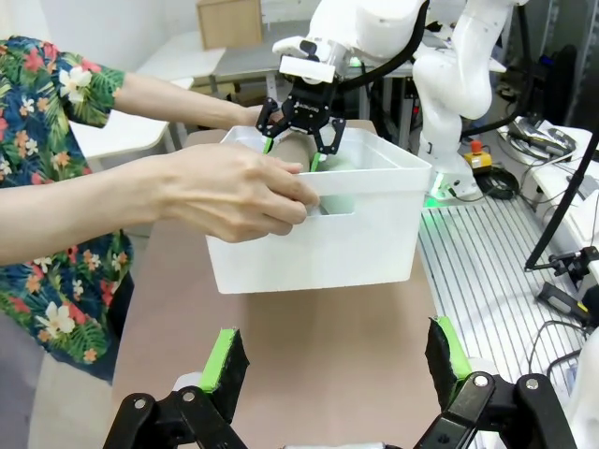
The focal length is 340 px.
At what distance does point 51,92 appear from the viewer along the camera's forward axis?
0.45 metres

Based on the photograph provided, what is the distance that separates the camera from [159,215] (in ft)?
0.90

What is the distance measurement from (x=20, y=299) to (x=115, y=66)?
209.4cm

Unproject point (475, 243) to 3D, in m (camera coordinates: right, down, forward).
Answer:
(0.480, 0.032, 0.857)

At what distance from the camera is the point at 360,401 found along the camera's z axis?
482 millimetres

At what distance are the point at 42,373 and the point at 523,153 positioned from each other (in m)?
2.41

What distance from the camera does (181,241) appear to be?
73.2 cm

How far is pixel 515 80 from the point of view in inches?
116.69

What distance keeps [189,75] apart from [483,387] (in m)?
2.02

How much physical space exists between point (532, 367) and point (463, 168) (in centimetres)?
60.8

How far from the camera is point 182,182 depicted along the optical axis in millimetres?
262

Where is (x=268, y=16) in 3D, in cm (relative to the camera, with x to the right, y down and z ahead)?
(-29.1, -181.5, 244.7)

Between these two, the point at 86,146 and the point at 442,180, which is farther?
the point at 86,146

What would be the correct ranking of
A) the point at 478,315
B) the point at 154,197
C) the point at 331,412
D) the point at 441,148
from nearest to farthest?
the point at 154,197, the point at 331,412, the point at 478,315, the point at 441,148

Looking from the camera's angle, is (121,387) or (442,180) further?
(442,180)

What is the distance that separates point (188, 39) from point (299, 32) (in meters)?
0.96

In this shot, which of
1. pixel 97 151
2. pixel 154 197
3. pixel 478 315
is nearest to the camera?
pixel 154 197

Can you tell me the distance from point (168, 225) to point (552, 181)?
1129 millimetres

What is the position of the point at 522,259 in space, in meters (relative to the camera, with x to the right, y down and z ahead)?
(0.613, 0.077, 0.806)

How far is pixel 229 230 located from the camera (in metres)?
0.28

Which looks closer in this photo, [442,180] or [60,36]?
[442,180]

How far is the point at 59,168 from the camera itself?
0.48 m

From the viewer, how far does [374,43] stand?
48.4cm
